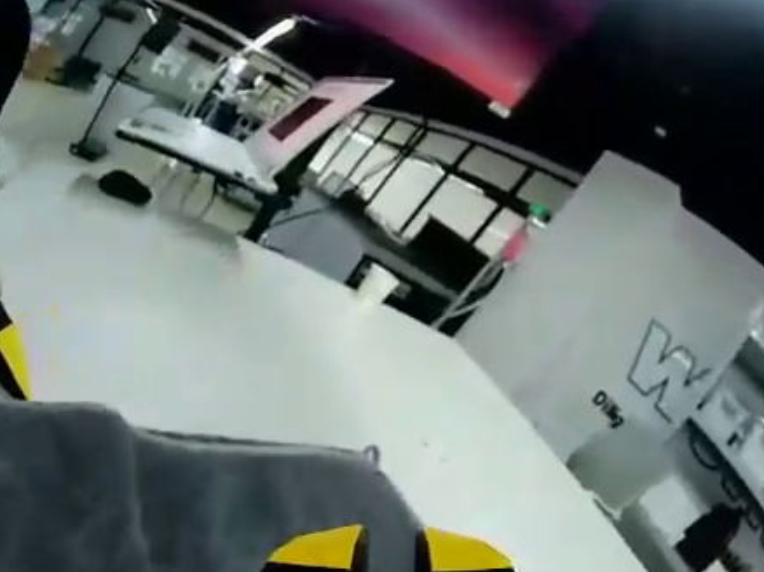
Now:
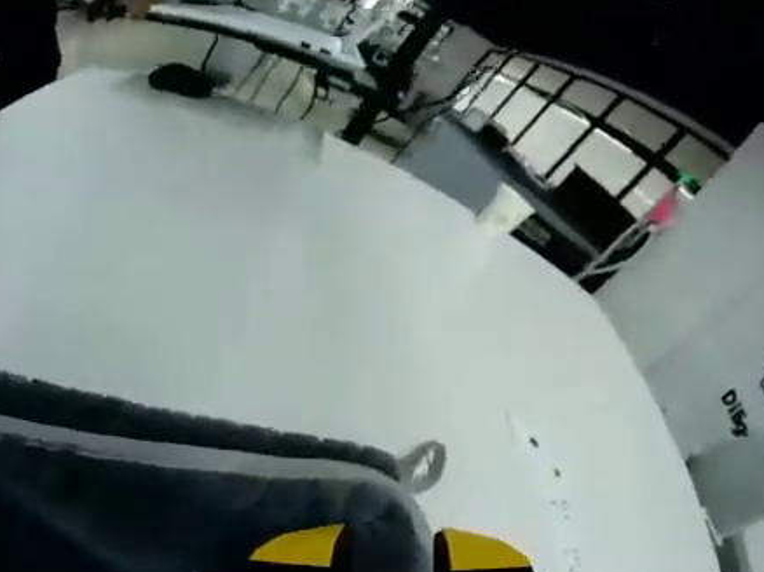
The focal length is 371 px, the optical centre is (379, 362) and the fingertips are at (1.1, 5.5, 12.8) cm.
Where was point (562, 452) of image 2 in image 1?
[464, 465]
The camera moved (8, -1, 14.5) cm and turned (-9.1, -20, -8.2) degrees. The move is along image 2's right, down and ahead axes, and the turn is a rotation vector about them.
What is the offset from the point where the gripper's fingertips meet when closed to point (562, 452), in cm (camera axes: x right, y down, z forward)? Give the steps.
Match in image 1: (464, 465)
Lens distortion: too large to triangulate
Depth ~ 29.5 cm
Right of the camera ~ 16.3 cm
Down from the camera ~ 8.0 cm
Offset = (right, down, depth) - fingertips = (16.3, 8.0, 29.5) - (1.1, 5.5, 12.8) = (15.2, 2.5, 16.7) cm
Is that point where the fingertips would close? no
